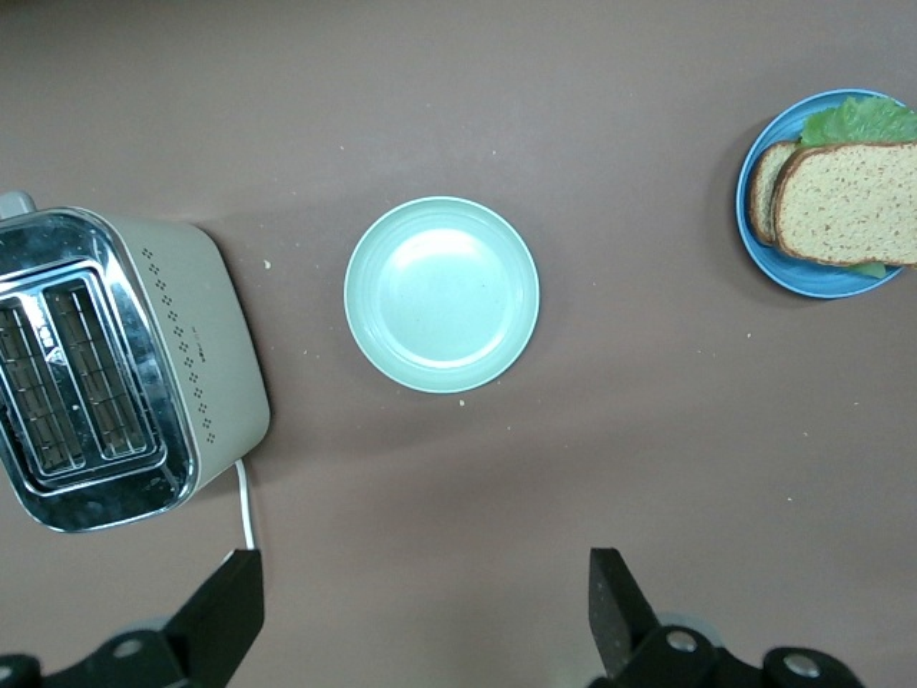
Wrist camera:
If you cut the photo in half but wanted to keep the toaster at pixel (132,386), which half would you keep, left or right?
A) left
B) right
A) left
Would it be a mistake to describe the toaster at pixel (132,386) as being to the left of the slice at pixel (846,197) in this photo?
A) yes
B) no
B) no
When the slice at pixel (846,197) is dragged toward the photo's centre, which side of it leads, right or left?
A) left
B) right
A) left
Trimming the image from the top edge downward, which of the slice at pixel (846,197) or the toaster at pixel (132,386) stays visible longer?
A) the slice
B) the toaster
B) the toaster
